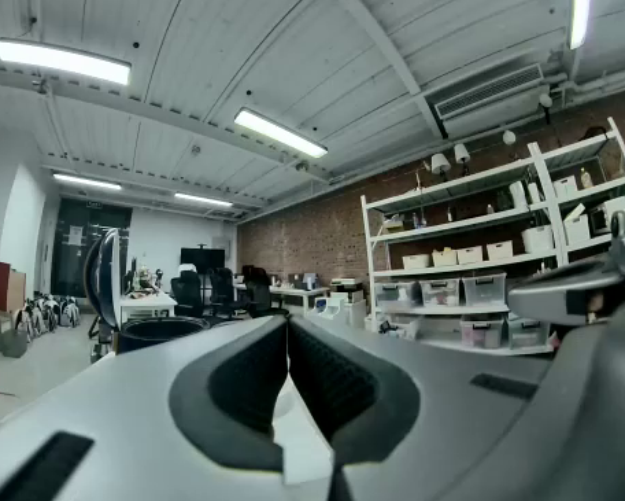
Q: How do the cooker at column 156, row 331 and the spot at column 414, row 221 compare, which is closer to the camera?
1. the cooker at column 156, row 331
2. the spot at column 414, row 221
A: 1
Q: depth of the spot at column 246, row 216 relative to the spot at column 154, row 334, how much more
1. 4.74 m
2. 3.22 m
A: 1
Q: How far is the spot at column 298, row 25 away from the cooker at column 156, row 331?
1. 2.05 m
2. 7.98 m
3. 1.04 m
4. 4.05 m
A: 1
Q: Distance of the spot at column 298, row 25 from the lens?
1. 1.00 m
2. 2.06 m
3. 4.28 m
4. 8.85 m
A: 1
